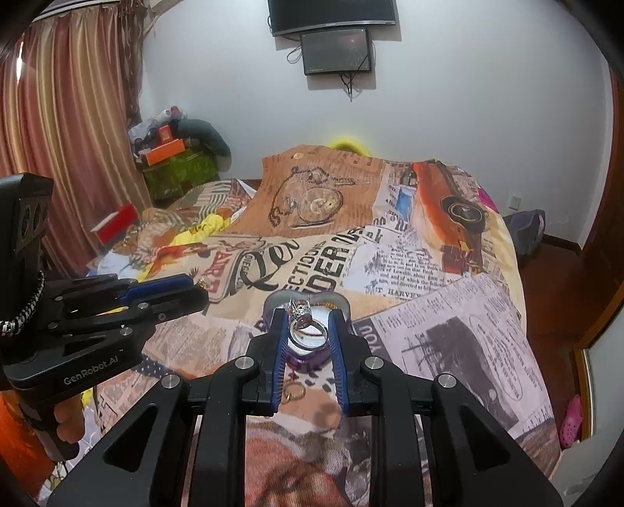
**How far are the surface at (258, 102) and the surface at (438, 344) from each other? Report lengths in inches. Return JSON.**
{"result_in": 67.2}

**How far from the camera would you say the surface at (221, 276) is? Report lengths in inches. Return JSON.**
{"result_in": 15.3}

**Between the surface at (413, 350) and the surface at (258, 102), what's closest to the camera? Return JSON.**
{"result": "surface at (413, 350)"}

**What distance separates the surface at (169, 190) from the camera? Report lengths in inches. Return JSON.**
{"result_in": 59.7}

